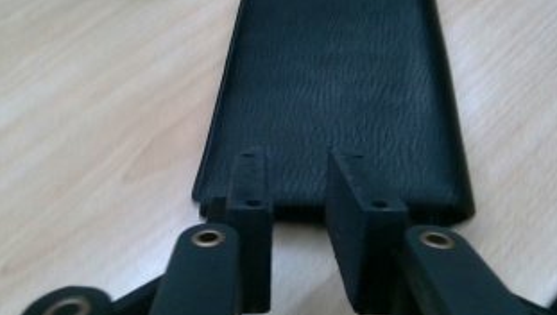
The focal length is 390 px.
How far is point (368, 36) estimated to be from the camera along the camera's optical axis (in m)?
0.176

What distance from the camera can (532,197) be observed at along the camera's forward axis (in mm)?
136

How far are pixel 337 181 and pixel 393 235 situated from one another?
0.070ft

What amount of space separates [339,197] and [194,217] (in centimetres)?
7.7

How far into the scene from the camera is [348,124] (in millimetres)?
151

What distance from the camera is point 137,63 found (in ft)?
0.689

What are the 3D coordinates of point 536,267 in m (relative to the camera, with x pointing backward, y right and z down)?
(-0.124, 0.080, 0.034)

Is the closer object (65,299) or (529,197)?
(65,299)

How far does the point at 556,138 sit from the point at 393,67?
0.065 m

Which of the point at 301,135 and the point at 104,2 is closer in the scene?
the point at 301,135

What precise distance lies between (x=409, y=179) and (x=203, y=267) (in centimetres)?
9.3

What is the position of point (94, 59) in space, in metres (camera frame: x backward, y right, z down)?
(-0.217, -0.106, -0.056)

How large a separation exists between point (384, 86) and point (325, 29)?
4.5 centimetres

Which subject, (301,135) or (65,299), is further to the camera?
(301,135)

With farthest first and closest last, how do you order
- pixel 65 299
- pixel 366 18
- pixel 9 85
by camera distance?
pixel 9 85 → pixel 366 18 → pixel 65 299

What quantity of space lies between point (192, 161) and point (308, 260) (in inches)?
2.60

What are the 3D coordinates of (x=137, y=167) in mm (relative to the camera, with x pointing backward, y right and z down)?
(-169, -63, 4)

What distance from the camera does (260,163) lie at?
9.5 cm

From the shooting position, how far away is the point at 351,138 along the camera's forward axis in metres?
0.143

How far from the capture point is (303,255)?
5.37 inches

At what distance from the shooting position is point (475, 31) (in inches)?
7.26

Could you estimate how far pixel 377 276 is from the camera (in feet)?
0.258

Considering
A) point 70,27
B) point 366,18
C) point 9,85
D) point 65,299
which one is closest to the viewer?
point 65,299
